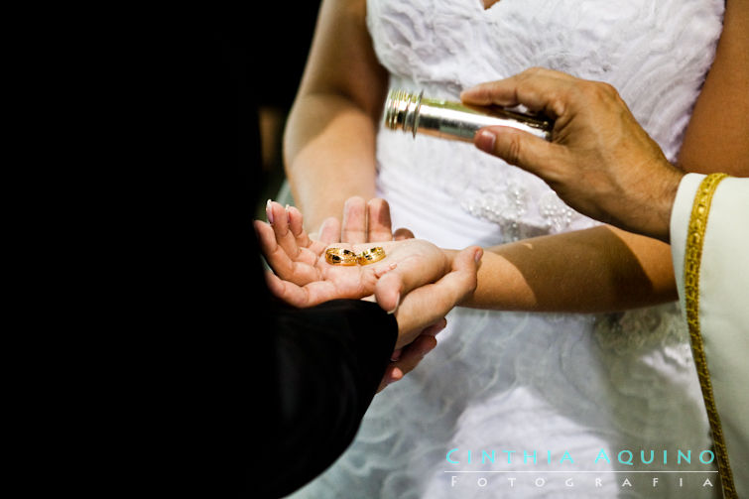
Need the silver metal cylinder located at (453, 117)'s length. Around 0.140m long.
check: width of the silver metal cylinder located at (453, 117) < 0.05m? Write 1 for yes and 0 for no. 1
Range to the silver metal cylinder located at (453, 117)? 0.723m or so.
